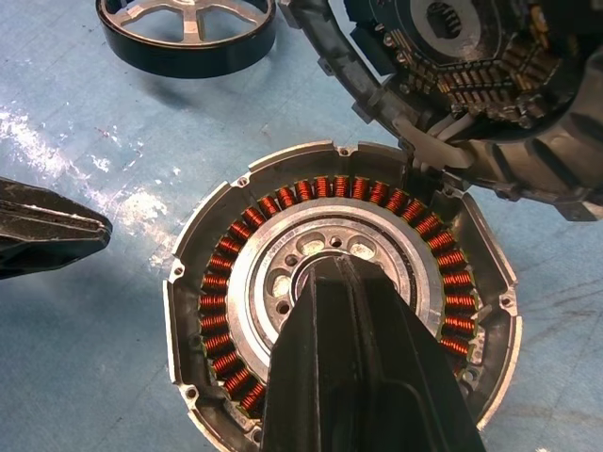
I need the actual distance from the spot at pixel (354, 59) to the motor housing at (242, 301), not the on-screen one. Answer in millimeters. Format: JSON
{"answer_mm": 76}

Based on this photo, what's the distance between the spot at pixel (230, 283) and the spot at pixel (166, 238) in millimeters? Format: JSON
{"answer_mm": 58}

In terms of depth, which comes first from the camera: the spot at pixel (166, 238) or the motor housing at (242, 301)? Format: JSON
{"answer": "motor housing at (242, 301)"}

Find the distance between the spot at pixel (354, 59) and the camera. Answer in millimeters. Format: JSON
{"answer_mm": 102}

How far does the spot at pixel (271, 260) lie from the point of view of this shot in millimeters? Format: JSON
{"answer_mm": 113}

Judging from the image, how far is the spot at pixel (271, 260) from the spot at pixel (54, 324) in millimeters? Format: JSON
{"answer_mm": 101}

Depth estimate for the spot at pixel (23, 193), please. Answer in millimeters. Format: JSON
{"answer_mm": 109}

